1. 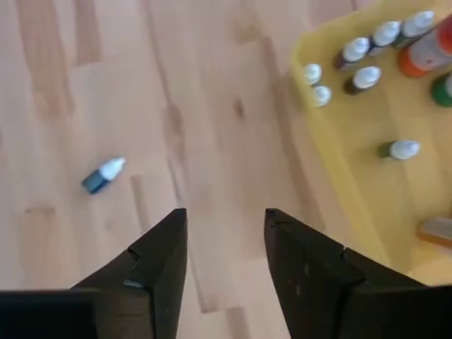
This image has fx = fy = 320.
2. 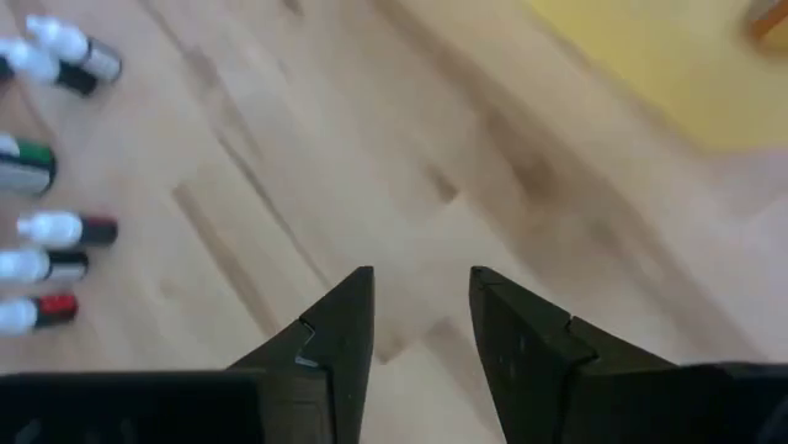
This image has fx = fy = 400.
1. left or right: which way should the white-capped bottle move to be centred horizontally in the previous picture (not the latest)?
Left
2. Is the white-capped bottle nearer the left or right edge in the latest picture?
Left
